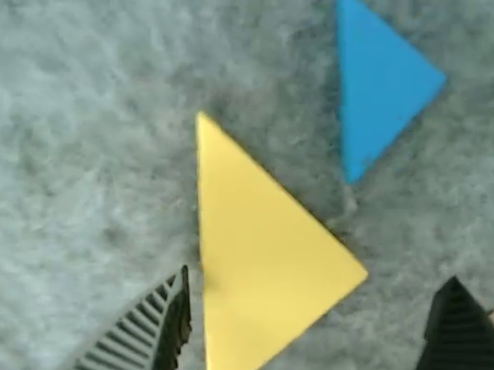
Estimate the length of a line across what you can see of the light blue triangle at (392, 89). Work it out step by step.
Physical span ≈ 2.7 cm
Opposite edges: (342, 91), (441, 88)
Span in pixels = √((441 - 342)² + (91 - 88)²) = 99 px
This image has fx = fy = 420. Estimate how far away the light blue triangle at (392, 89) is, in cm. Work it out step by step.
Distance = focal length × physical span / span in pixels = 420 × 2.7 / 99 = 11.5 cm
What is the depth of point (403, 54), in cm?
11.0
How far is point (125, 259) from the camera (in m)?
0.130
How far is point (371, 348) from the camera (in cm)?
15.0
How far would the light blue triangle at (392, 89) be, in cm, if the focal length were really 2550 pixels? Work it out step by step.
Distance = focal length × physical span / span in pixels = 2550 × 2.7 / 99 = 69.5 cm
